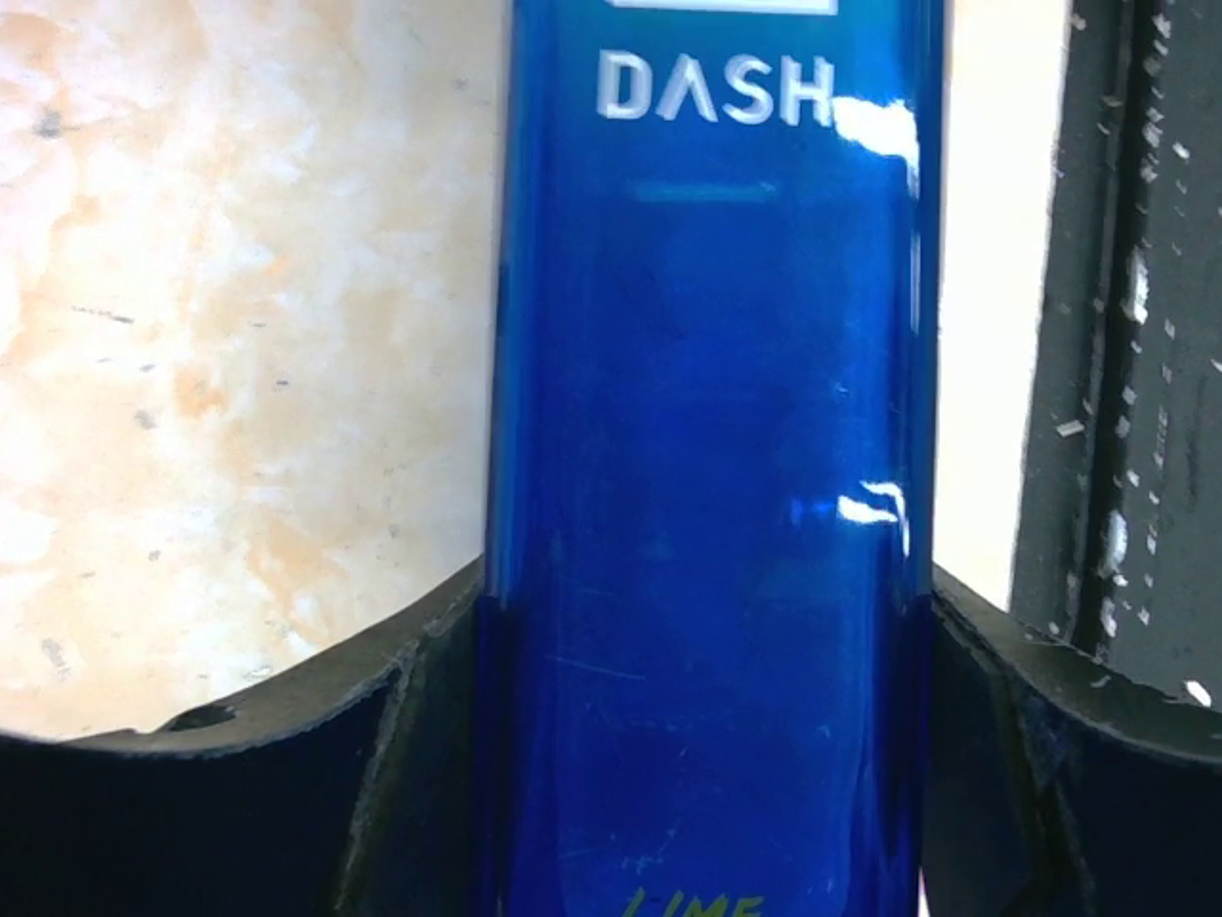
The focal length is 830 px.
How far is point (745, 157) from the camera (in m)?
0.105
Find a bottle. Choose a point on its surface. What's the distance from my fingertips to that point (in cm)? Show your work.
Where the fingertips would meet: at (704, 565), depth ≈ 14.9 cm
Bottle: at (705, 616), depth ≈ 10.4 cm
Forward = object depth - fingertip depth = 10.4 - 14.9 = -4.5 cm
Right of the fingertips ≈ 0.0 cm
Down from the fingertips ≈ 0.0 cm
Total distance = √(forward² + right² + down²) = √((-4.5)² + 0.0² + 0.0²) = 4.5 cm
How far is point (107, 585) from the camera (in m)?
0.204
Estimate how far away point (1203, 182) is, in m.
0.206
